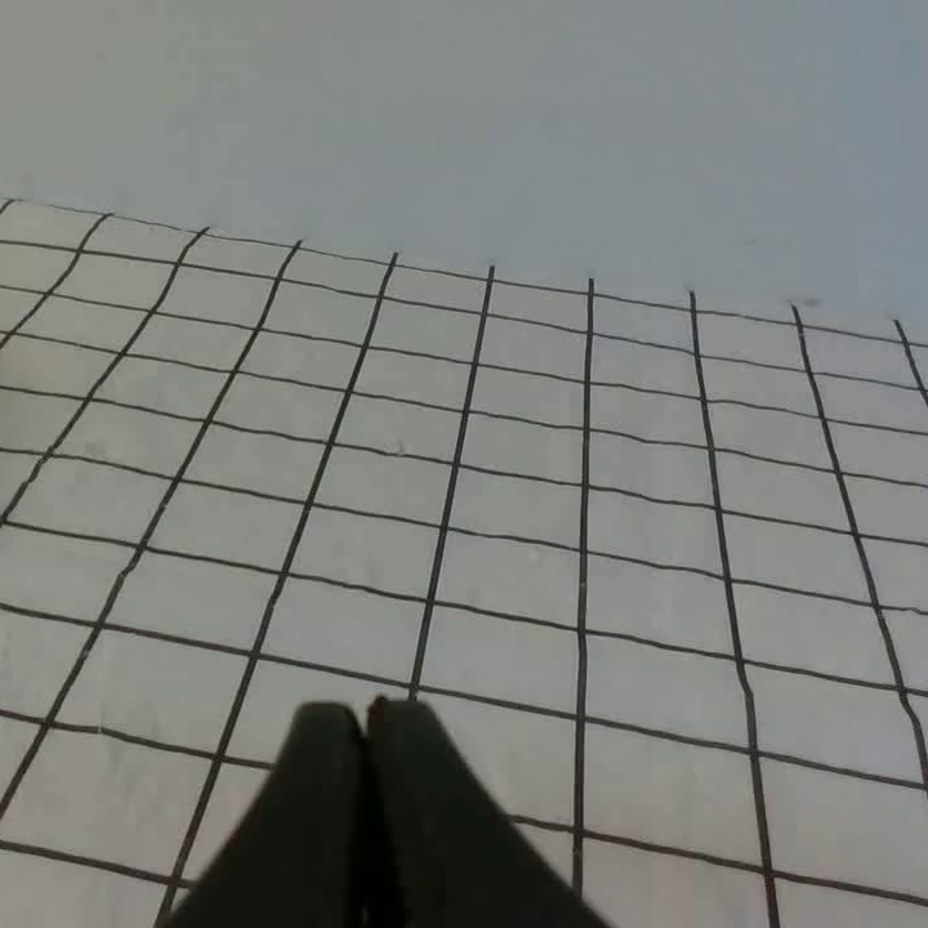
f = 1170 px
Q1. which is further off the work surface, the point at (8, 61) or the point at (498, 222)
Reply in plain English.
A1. The point at (8, 61) is higher.

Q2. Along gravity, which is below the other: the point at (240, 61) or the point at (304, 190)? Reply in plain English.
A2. The point at (304, 190) is lower.

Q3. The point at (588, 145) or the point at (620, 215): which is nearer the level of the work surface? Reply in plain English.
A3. It's the point at (620, 215).

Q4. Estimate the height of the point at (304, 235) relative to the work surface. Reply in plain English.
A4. Its height is 0mm.

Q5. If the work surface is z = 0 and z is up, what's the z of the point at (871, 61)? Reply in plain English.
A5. It's 120mm up.

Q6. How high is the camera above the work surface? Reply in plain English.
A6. It's 253mm up.

